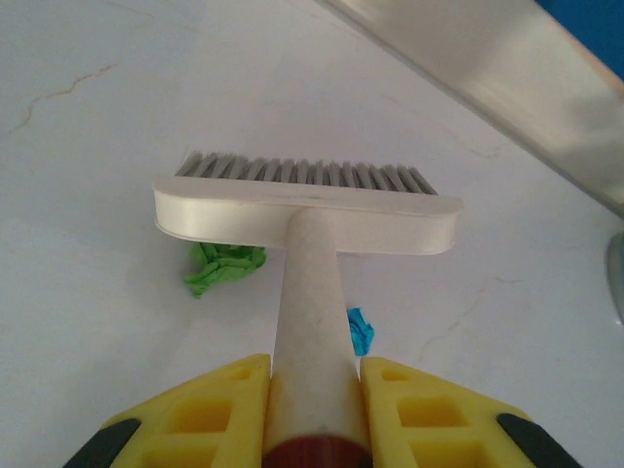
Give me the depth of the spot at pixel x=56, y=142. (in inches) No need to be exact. 11 in.
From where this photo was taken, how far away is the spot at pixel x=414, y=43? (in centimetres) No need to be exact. Roughly 51 cm.
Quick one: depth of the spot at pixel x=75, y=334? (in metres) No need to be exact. Somewhere near 0.24 m.
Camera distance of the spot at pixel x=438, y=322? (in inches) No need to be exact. Estimated at 15 in.
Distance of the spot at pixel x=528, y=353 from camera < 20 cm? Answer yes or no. No
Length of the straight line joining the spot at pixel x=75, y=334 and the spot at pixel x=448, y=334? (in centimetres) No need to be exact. My estimate is 32 cm.
